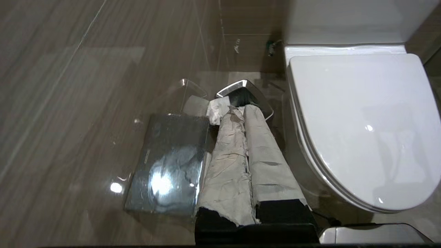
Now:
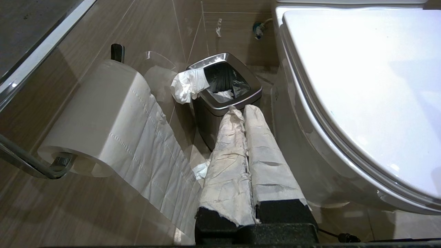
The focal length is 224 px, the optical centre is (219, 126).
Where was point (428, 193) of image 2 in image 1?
[367, 203]
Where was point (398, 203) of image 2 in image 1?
[354, 206]
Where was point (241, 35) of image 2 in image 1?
[256, 50]
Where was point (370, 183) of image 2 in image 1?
[338, 194]
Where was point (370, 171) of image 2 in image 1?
[338, 188]
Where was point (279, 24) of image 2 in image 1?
[287, 64]
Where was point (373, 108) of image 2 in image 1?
[345, 145]
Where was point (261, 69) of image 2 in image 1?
[274, 76]
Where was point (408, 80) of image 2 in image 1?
[373, 122]
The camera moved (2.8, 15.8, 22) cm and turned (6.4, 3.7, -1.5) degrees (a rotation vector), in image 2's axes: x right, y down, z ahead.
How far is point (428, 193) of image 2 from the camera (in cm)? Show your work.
Same point in image 1: (367, 203)
Lens distortion: small
Without the rotation = (367, 203) rotated by (-6.4, -3.7, 1.5) degrees = (351, 232)
Parallax in x = 351 - 428 = -77 px
Pixels from centre = 351 - 219 = 132 px
Depth = (focal length × move right - pixels from centre × move ahead) / parallax = (224 × 2.8 - 132 × 22) / (-77) = (627.2 - 2904) / (-77) = -2276.8 / (-77) = 29.6 cm
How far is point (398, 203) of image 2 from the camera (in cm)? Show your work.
Same point in image 1: (354, 206)
Lens distortion: small
Without the rotation = (354, 206) rotated by (-6.4, -3.7, 1.5) degrees = (338, 235)
Parallax in x = 338 - 398 = -60 px
Pixels from centre = 338 - 219 = 119 px
Depth = (focal length × move right - pixels from centre × move ahead) / parallax = (224 × 2.8 - 119 × 22) / (-60) = (627.2 - 2618) / (-60) = -1990.8 / (-60) = 33.2 cm
